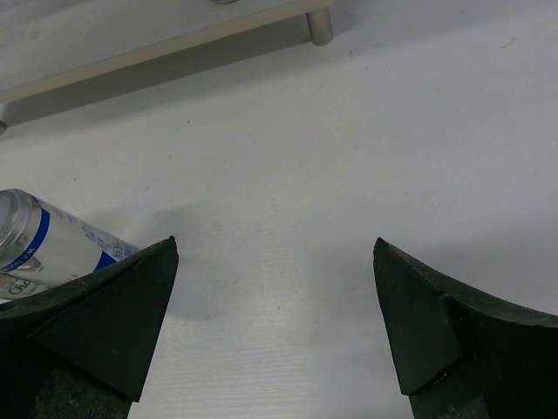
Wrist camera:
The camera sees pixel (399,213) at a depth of 284mm.
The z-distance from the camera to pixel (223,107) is 384mm.
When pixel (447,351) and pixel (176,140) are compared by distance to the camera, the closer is pixel (447,351).
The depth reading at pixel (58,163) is 415mm.
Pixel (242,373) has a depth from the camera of 263mm.
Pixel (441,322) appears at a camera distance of 84mm.
